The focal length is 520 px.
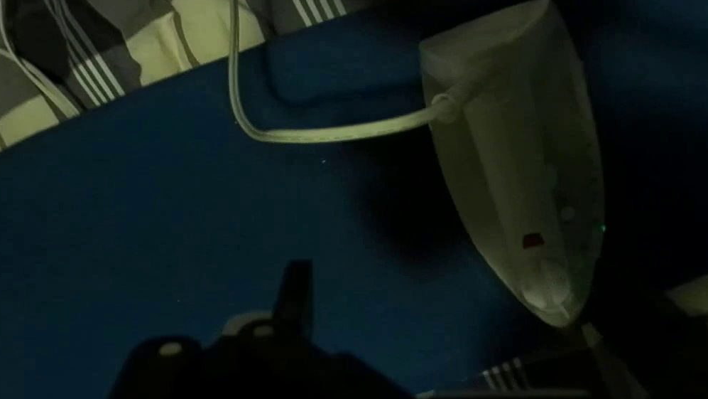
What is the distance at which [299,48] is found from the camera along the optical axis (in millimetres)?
429

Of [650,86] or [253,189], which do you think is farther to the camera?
[253,189]

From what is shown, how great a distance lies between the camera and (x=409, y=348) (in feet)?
1.57

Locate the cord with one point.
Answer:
(326,134)

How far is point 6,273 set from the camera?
55.4 cm

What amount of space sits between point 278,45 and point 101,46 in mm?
186

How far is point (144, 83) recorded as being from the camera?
488 millimetres

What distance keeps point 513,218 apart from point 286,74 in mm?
236

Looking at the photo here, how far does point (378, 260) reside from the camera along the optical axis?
46.0 centimetres

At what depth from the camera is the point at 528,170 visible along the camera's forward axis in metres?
0.28

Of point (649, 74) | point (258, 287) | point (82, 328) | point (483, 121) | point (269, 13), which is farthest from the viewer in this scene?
point (82, 328)

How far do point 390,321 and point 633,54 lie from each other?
0.29 metres

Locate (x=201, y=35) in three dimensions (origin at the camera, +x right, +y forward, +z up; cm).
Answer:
(-13.4, 46.2, 14.4)

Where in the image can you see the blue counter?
[112, 247]

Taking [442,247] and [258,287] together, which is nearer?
[442,247]

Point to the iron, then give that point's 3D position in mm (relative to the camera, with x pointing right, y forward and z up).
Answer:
(518, 156), at (89, 282, 23)

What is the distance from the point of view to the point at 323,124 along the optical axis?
1.441 ft

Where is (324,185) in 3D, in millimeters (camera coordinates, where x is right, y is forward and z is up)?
(-26, 453, 12)

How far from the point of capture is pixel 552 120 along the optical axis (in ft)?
1.03

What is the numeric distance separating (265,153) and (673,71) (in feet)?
1.05
